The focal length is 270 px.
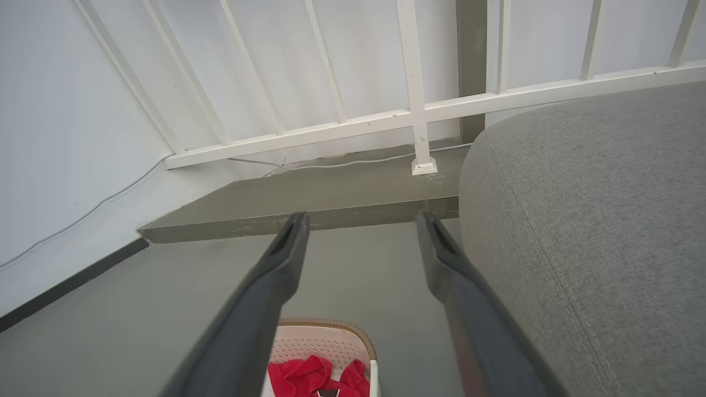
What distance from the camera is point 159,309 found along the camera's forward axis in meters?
0.70

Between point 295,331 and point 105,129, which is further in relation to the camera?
point 105,129

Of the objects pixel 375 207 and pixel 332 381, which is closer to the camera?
pixel 332 381

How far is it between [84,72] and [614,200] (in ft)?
3.65

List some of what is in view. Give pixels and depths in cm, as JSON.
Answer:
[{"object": "laundry basket", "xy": [331, 339], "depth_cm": 41.2}]

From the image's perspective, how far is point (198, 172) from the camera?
97.4 cm

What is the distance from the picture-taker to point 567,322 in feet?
0.58

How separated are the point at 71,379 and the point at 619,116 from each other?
1.12m

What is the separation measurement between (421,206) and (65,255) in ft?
3.66

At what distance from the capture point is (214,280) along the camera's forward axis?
73.7 centimetres

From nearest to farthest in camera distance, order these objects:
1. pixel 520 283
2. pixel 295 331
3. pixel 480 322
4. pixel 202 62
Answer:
pixel 480 322
pixel 520 283
pixel 295 331
pixel 202 62

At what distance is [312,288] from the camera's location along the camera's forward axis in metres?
0.63

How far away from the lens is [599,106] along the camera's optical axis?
313 mm

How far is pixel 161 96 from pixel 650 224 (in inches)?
42.20

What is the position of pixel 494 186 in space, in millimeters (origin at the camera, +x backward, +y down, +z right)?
(-316, -13, 167)

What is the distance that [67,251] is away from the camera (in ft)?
2.71

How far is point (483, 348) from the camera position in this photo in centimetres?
5.9

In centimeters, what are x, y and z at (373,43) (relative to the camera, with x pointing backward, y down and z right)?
(-81.5, -47.0, 6.5)
